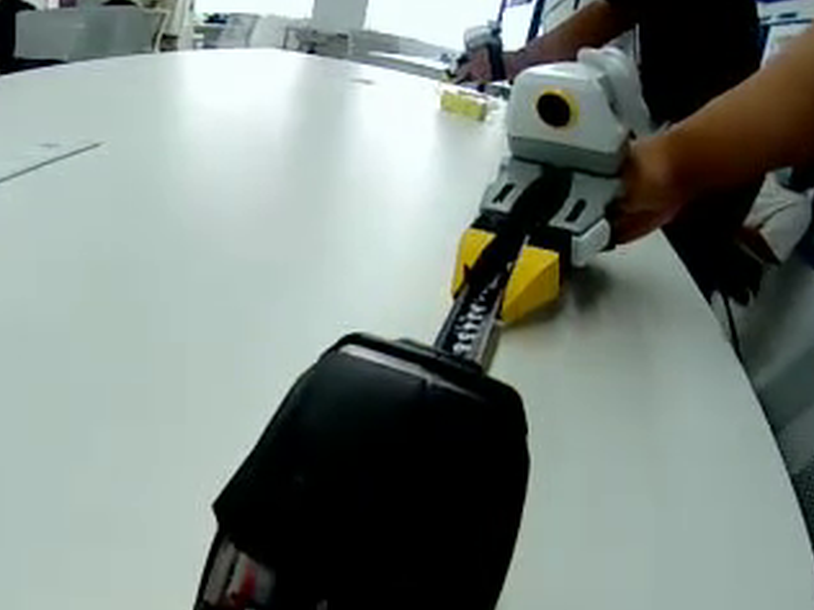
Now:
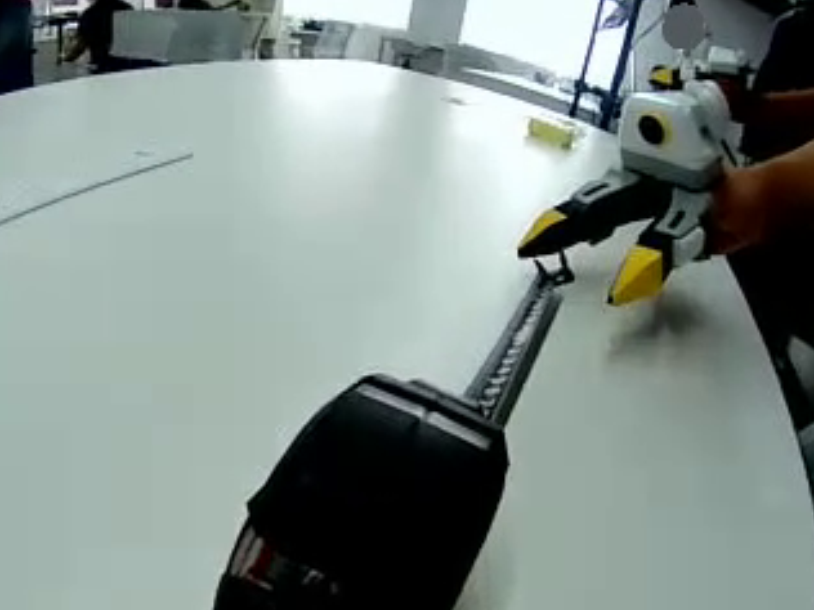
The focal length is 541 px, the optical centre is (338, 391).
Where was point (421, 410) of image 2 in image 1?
[419, 370]
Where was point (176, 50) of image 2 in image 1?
[79, 49]
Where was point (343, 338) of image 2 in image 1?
[280, 317]
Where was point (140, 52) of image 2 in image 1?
[43, 53]
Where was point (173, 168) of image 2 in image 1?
[84, 158]
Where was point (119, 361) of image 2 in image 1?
[39, 360]
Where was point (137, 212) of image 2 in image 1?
[48, 203]
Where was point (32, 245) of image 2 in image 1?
out of view
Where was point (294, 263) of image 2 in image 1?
[219, 244]
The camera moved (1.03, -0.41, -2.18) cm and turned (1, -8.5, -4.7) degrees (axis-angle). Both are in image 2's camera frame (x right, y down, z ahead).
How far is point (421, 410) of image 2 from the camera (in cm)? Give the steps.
Match in image 1: (419, 370)
Lens distortion: small
Corrected for the turn = (419, 370) rotated by (-1, 8.5, 4.7) degrees = (505, 389)
Shift in x = 505 − 421 = 84 px
Pixels from centre = 505 − 338 = 167 px
Depth = (focal length × move right − pixels from centre × move ahead) / shift = (541 × 1.03 − 167 × (-2.18)) / 84 = (557.23 − (-364.06)) / 84 = 921.29 / 84 = 11.0 cm
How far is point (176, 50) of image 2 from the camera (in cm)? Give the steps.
Match in image 1: (79, 49)
Lens distortion: too large to triangulate
Depth ≈ 148.5 cm
